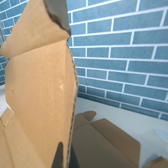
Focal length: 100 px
Relative to the spot at (22, 71), the spot at (151, 60) is further back by 20 cm.
From the camera's viewpoint, the closer of the spot at (103, 96) and the spot at (115, 17) is the spot at (115, 17).
Comparing the spot at (110, 88) and the spot at (144, 165), the more distant object is the spot at (110, 88).
